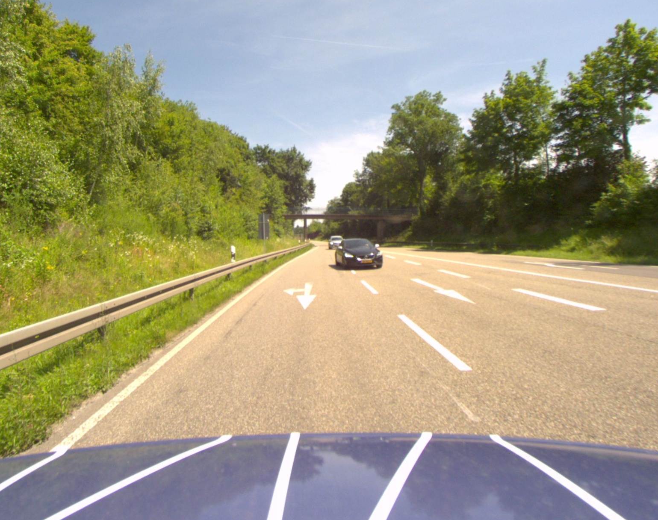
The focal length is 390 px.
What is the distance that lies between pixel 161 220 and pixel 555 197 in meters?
29.7

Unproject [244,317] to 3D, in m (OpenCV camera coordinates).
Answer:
(-1.85, 1.22, 8.27)

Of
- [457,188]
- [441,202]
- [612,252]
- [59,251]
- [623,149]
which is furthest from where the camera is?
[441,202]

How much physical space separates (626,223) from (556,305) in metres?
20.7

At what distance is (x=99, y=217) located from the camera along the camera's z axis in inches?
602

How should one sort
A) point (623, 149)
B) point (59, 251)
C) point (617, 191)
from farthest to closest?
point (623, 149) > point (617, 191) > point (59, 251)

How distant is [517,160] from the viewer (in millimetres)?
35807

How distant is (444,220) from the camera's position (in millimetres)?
51363

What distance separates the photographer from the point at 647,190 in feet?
82.0

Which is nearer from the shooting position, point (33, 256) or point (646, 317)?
point (646, 317)

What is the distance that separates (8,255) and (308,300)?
7422 millimetres

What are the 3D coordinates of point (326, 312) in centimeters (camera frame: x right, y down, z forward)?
(-11, 113, 854)

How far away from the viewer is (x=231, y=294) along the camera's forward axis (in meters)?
10.7

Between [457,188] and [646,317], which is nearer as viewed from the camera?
[646,317]

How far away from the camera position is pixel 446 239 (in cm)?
4832

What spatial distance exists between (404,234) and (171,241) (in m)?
54.2

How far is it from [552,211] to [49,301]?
33.6m

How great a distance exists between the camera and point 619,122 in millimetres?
28034

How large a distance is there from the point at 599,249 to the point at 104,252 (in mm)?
26276

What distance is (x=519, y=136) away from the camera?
34.4m

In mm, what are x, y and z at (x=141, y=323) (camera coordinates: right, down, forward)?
(-3523, 1180, 7036)

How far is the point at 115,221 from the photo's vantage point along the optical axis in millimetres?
15373
